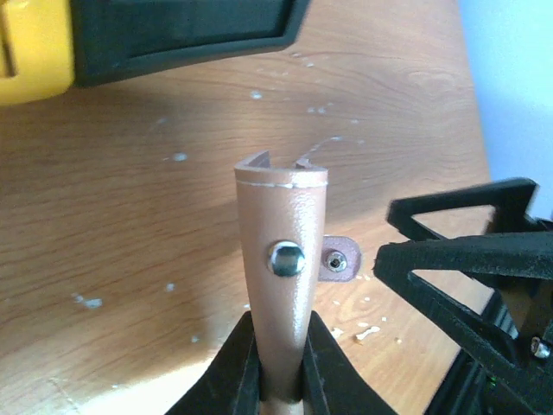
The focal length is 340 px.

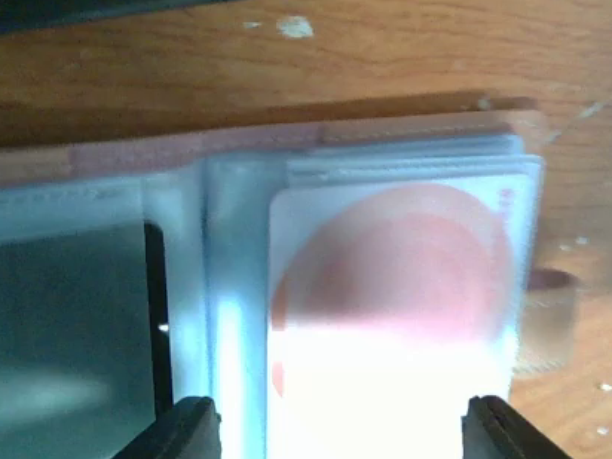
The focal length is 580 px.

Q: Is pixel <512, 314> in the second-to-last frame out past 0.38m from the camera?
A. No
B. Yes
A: A
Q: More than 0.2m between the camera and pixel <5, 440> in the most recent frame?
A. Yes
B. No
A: B
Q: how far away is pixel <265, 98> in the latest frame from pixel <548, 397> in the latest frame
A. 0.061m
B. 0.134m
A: B
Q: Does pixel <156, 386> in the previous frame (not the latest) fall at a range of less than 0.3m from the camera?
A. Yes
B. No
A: A
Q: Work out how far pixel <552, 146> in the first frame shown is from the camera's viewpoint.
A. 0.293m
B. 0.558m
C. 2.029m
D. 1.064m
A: B
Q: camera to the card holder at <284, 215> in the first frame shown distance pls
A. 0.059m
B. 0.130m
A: A
